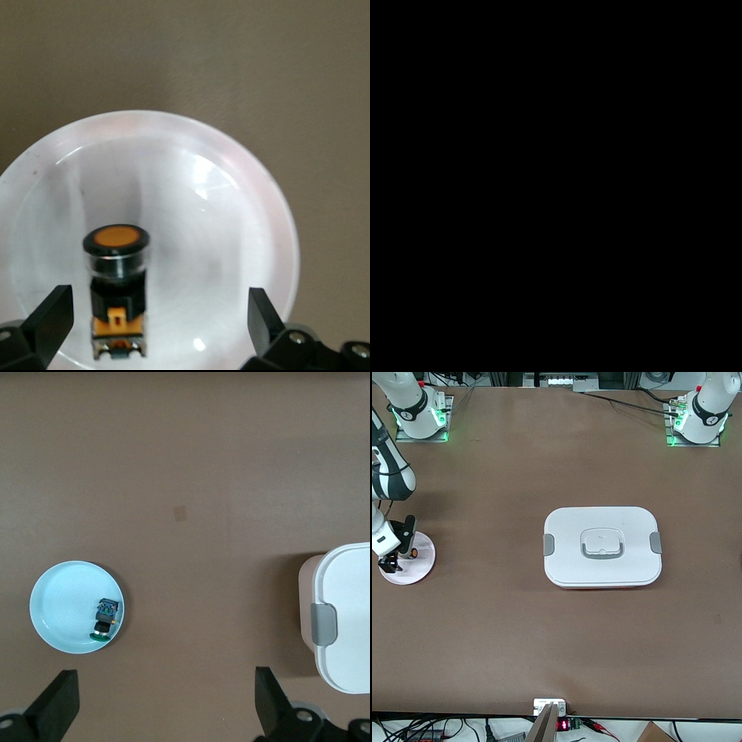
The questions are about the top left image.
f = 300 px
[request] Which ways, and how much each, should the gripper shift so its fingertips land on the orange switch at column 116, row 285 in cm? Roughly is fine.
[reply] left 2, up 1 and back 1
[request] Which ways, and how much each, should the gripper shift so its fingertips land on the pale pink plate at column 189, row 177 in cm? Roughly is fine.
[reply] right 1, up 6 and forward 2
